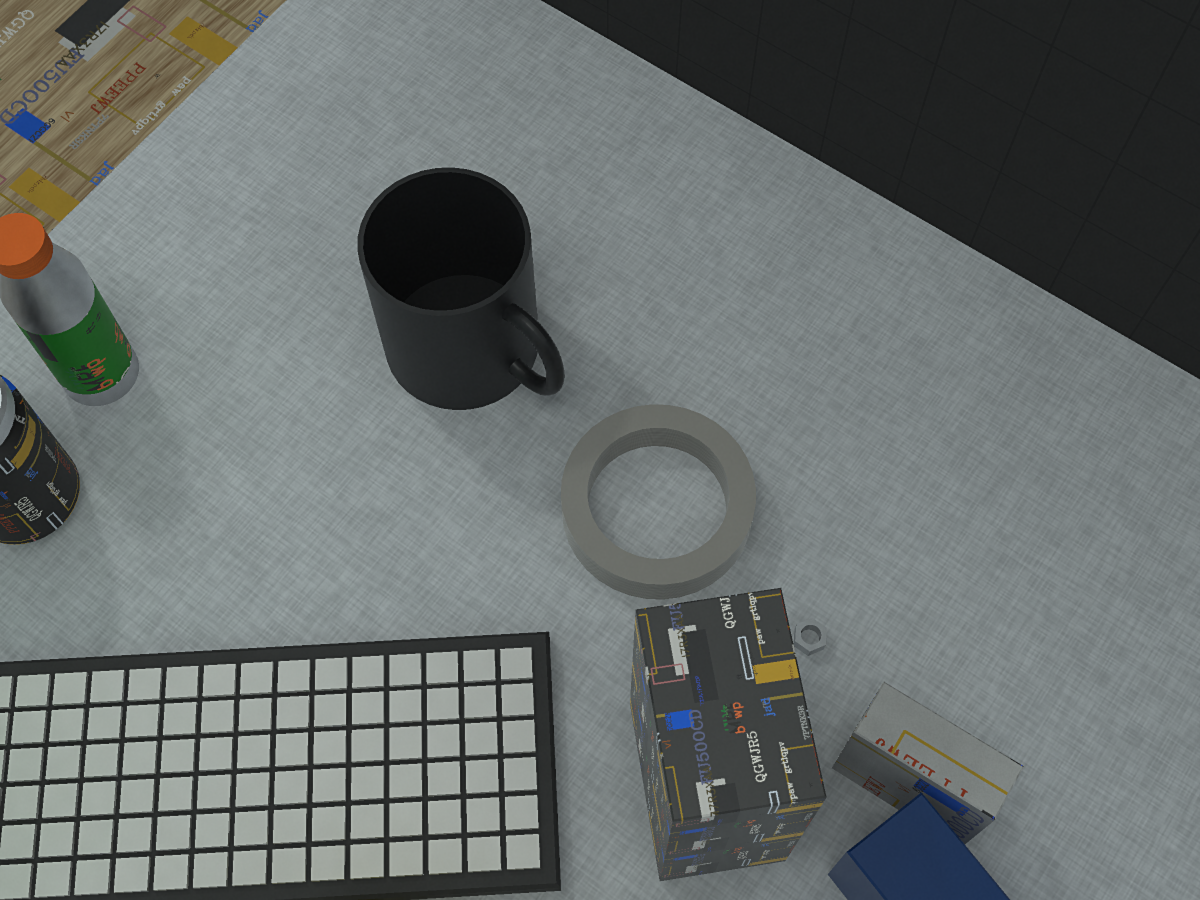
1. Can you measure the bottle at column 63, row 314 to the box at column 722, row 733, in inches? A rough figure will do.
16
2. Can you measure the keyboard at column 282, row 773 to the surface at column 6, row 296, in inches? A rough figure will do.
11
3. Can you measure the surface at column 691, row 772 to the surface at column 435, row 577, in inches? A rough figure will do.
10
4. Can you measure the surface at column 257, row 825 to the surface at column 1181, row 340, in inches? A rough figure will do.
22
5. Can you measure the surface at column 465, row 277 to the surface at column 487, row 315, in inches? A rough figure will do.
5
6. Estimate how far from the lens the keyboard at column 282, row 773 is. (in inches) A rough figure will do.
30
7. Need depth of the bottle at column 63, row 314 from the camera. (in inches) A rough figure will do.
31
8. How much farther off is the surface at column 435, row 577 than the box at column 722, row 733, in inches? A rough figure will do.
8
